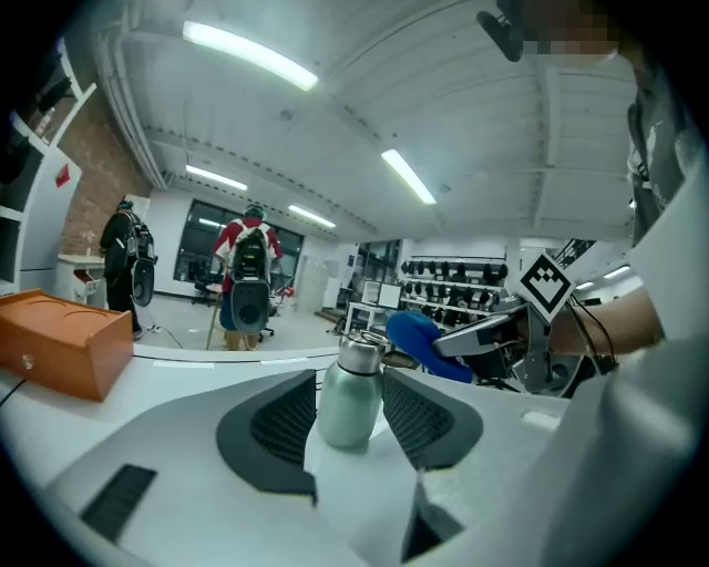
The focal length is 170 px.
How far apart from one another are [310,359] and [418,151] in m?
2.621

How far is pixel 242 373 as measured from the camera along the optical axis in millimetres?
266

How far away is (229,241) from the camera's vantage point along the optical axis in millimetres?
1266

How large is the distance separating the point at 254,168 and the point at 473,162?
367.7cm

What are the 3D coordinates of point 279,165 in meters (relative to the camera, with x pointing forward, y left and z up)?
(2.589, 1.376, 2.236)

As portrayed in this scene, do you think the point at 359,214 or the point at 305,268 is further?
the point at 305,268

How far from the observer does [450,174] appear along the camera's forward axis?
6.688ft

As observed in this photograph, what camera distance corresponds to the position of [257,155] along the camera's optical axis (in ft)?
7.534

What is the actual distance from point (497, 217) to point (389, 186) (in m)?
2.277

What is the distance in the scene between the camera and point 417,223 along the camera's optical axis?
12.595 feet

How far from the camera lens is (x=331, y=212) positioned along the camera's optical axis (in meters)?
3.868

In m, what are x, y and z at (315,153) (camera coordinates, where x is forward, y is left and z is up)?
(2.225, 0.608, 2.098)

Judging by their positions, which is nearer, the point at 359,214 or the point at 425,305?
the point at 425,305

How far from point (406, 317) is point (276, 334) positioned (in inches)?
118.92

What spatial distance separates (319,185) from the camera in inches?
123.70

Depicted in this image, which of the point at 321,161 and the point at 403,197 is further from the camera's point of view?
the point at 403,197

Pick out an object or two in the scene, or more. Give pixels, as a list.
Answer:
- container (350,391)

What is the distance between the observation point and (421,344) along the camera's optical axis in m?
0.205
